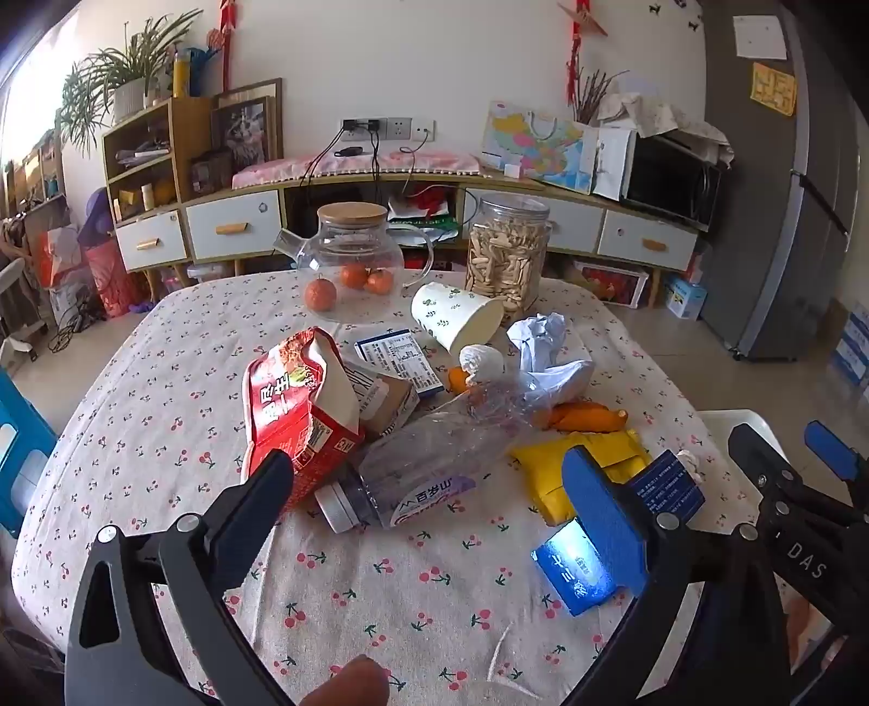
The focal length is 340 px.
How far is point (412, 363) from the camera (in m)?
0.32
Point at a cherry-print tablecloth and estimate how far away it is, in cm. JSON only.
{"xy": [162, 413], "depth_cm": 26.3}
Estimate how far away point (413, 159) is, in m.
0.87
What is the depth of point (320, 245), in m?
0.36
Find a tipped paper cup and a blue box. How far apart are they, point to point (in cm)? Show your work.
Tipped paper cup: pixel (450, 315), depth: about 33.9 cm
Blue box: pixel (576, 574), depth: about 15.5 cm
Difference in the image plane: about 18.5 cm
Depth difference = 33.9 - 15.5 = 18.4 cm
Distance = sqrt(difference in the image plane^2 + depth difference^2) = sqrt(18.5^2 + 18.4^2) = 26.1 cm
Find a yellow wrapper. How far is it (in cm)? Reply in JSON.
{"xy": [548, 472], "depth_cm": 23.3}
